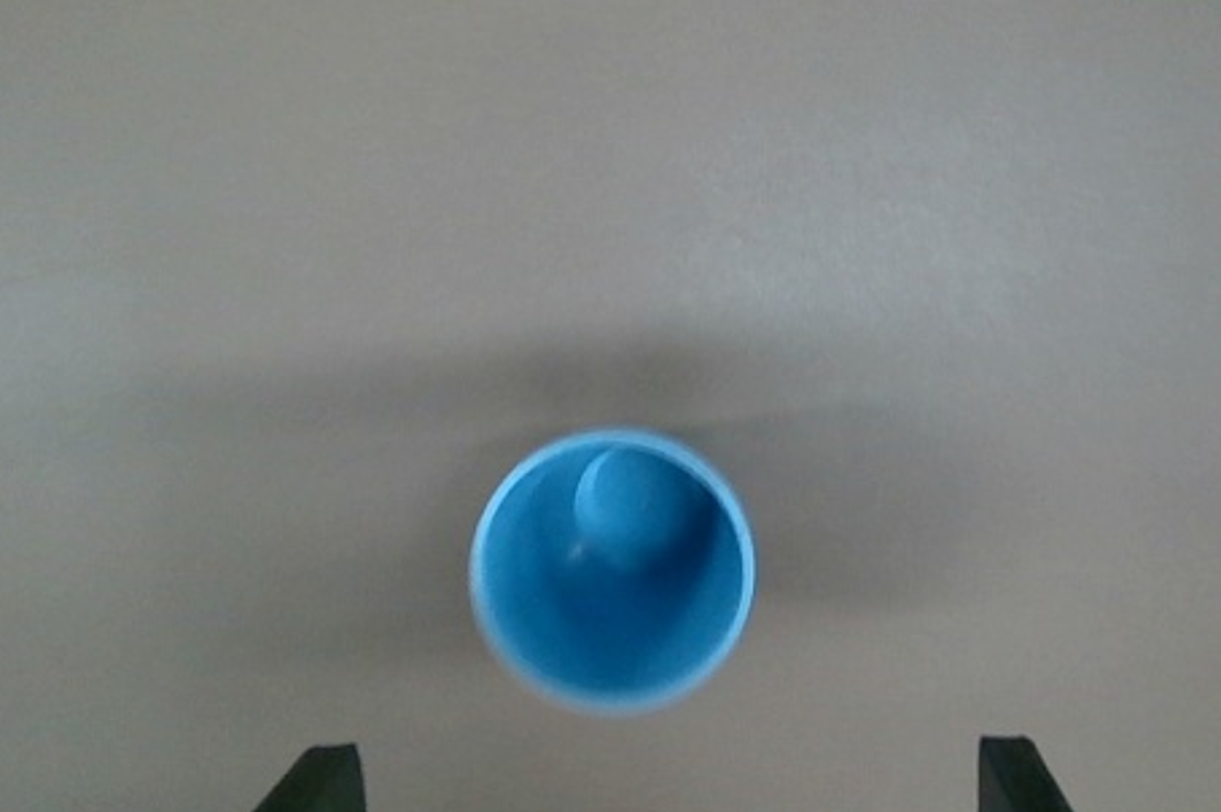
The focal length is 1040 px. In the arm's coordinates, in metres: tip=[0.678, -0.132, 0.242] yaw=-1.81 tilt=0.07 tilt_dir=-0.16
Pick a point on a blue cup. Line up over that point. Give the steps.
Blue cup: pixel (611, 549)
Going straight down, the gripper lands at: (711, 502)
Offset right in the picture ≈ -0.041 m
Offset up in the picture ≈ -0.019 m
Picture right, in the arm's axes = (cos(yaw), sin(yaw)) = (cos(-1.81), sin(-1.81)) = (-0.237, -0.972)
Picture up, in the arm's axes = (-sin(yaw), cos(yaw)) = (0.972, -0.237)
Move = offset right · picture right + offset up · picture up = -0.041 · (-0.237, -0.972) + (-0.019) · (0.972, -0.237) = (-0.009, 0.044) m
New position = tip + move = (0.678, -0.132) + (-0.009, 0.044) = (0.669, -0.088) m
Distance to move = √((-0.009)² + 0.044²) = 0.045 m
Lined up already (within 0.02 m)? 0.045 ≥ 0.02, so no
